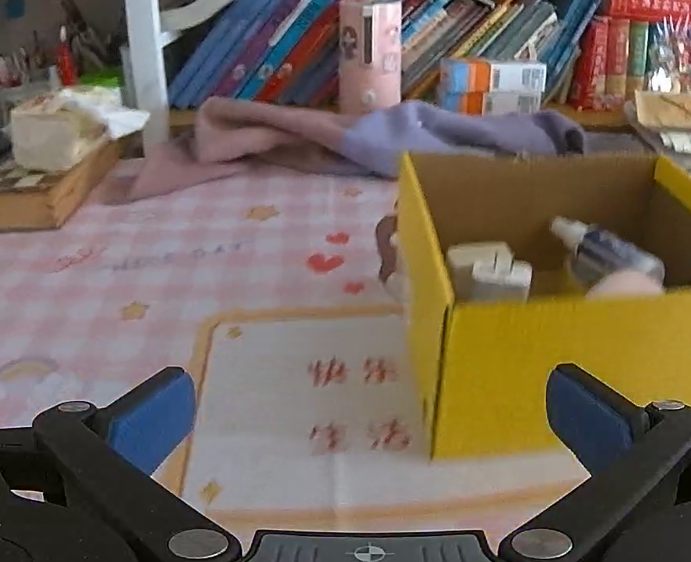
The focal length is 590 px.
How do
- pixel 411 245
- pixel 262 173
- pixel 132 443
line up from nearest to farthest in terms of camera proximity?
pixel 132 443
pixel 411 245
pixel 262 173

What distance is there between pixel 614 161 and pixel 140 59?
596 millimetres

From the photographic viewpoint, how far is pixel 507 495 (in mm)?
314

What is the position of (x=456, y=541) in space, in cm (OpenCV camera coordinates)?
(1.2, 3.0, 6.3)

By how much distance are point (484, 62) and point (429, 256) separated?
0.520 meters

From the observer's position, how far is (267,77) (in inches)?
31.68

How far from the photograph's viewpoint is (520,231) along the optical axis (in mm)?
488

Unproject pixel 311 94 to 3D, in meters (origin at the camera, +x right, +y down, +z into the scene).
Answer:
(-0.050, -0.268, 0.816)

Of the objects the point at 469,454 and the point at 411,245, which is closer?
the point at 469,454

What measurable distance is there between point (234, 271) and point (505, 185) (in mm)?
249

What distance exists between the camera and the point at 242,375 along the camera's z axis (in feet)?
1.338

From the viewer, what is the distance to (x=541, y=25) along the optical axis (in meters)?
0.764

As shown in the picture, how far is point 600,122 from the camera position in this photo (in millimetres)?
780

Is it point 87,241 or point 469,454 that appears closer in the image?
point 469,454

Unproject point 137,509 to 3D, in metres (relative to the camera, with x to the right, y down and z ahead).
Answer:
(-0.027, 0.030, 0.069)

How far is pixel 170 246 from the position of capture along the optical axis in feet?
1.855

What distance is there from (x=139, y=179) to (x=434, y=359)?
1.540ft

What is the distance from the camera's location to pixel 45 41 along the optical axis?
0.924 metres

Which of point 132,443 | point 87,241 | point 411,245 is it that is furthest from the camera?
point 87,241

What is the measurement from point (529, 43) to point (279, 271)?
53.3 cm

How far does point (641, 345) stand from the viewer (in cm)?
29.2

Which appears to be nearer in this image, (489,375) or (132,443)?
(132,443)

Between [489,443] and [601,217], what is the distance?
254 mm
